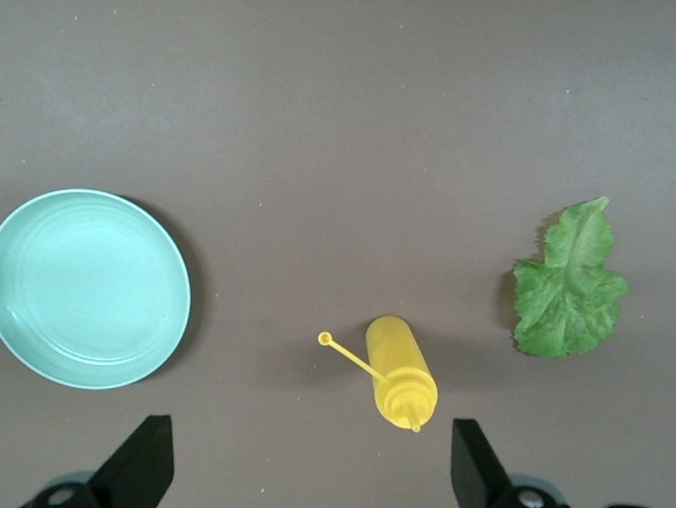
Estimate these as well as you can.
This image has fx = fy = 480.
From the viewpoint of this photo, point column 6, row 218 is 17.7 in away.
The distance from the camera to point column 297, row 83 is 17.8 in.
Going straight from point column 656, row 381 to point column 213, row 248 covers 19.2 in.
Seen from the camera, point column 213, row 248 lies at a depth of 18.9 in.
